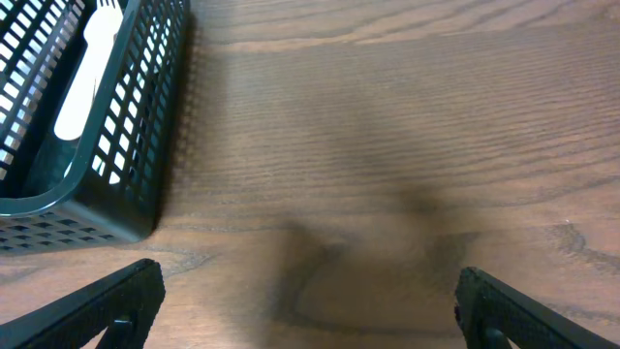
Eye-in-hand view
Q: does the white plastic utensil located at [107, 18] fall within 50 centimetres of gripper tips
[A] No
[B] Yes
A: [B] Yes
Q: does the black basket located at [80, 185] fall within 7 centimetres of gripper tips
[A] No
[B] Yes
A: [A] No
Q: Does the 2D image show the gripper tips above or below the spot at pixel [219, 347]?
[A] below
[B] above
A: [B] above
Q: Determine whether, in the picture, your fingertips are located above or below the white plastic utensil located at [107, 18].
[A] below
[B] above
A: [A] below
